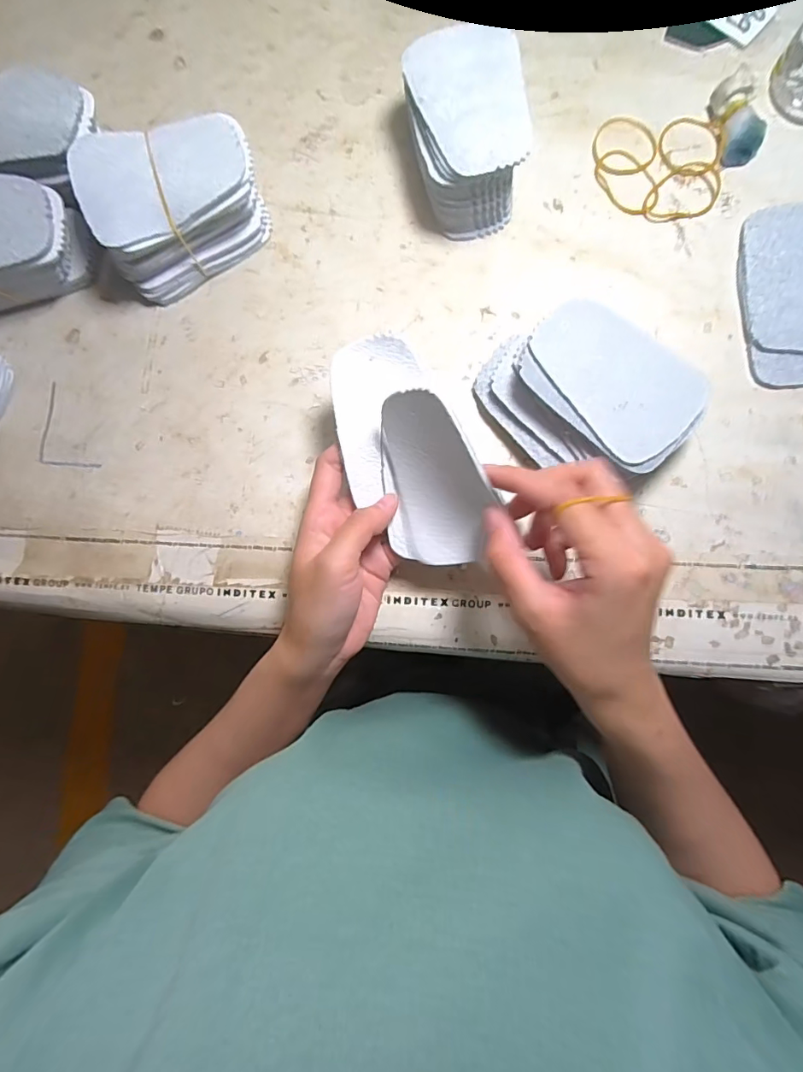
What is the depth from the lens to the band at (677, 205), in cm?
33.2
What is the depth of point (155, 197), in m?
0.291
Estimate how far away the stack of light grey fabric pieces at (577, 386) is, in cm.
30.0
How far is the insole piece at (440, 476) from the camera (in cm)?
26.4
